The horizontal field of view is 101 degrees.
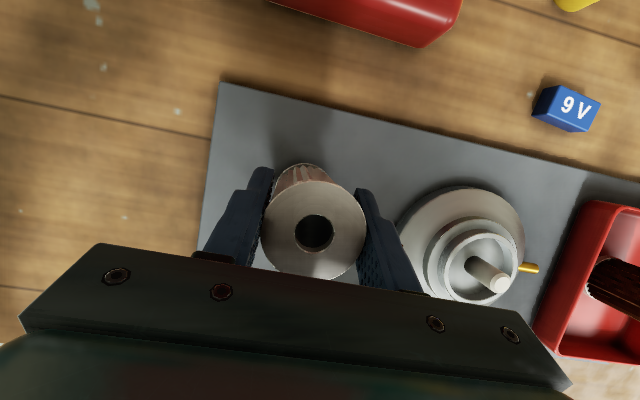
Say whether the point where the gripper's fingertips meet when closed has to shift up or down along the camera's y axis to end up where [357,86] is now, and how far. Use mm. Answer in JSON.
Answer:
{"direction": "up", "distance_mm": 92}

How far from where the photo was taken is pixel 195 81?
210 millimetres

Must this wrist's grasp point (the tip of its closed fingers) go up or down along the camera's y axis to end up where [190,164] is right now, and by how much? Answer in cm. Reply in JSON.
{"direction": "up", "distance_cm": 2.6}

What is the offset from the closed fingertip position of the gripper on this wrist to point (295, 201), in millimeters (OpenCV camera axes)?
(-6, 5, -43)

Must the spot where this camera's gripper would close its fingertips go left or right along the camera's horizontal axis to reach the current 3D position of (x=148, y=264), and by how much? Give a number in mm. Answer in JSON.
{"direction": "left", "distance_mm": 33}

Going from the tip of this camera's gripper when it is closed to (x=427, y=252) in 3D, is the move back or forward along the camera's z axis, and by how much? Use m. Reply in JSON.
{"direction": "forward", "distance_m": 0.067}

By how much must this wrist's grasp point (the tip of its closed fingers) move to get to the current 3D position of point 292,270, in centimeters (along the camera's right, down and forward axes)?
(-0.8, 3.5, -3.7)

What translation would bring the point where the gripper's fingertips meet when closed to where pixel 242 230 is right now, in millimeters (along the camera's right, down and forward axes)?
(-23, 15, -59)

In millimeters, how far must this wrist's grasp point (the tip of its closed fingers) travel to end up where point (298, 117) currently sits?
87

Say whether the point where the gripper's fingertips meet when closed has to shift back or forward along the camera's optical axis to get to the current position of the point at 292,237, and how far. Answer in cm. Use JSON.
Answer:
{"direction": "back", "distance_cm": 4.0}

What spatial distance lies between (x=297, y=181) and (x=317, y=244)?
0.101ft

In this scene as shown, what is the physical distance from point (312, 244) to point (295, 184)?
32 mm

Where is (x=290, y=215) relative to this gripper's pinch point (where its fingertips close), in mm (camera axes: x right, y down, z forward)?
(-8, 10, -42)

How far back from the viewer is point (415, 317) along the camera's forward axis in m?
0.064

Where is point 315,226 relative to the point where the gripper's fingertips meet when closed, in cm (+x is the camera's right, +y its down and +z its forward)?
(0.2, 1.9, -0.4)

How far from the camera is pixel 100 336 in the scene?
45 mm

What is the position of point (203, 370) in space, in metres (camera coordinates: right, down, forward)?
(-0.019, 0.027, 0.043)

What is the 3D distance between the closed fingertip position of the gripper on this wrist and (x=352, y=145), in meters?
0.086

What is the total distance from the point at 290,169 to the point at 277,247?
97mm

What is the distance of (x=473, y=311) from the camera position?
70 mm
